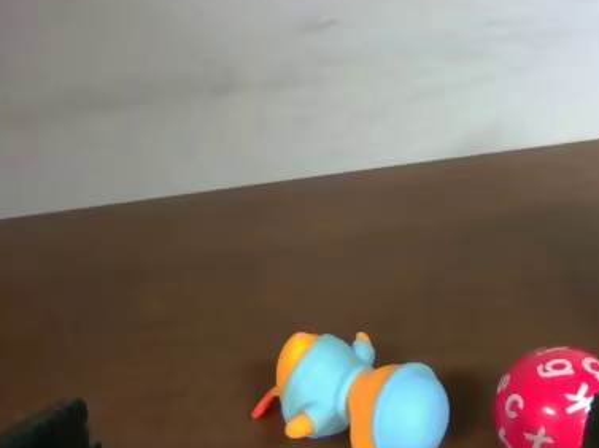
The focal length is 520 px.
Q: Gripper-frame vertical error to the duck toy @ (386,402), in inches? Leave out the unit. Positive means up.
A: -4.4
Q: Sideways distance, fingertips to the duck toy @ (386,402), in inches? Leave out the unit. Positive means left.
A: -0.8
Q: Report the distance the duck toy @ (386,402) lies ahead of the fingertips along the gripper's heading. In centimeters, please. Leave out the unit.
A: 12.3
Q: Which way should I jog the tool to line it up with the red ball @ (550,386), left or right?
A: right
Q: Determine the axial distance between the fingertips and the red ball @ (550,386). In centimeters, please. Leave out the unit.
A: 10.9
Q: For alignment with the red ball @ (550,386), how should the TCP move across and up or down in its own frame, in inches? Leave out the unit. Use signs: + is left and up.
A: [-3.7, -3.5]
